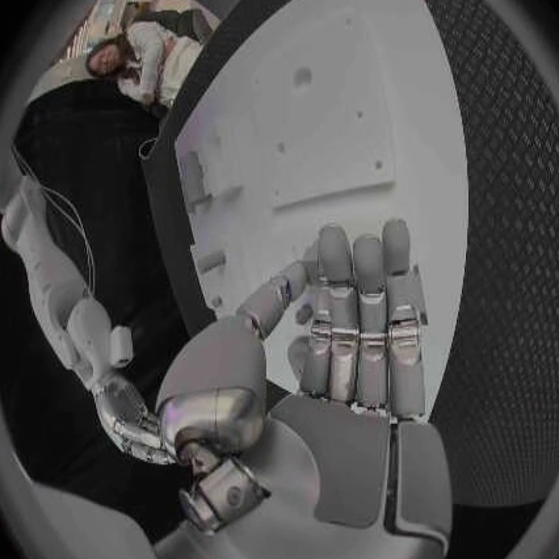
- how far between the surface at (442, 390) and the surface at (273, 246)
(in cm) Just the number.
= 21.0
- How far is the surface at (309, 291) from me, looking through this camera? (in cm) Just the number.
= 17.7
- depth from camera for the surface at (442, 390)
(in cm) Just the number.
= 10.9
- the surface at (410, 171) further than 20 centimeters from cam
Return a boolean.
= False
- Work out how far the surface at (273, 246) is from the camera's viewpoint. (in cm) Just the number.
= 19.1
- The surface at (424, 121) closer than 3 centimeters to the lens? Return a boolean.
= False
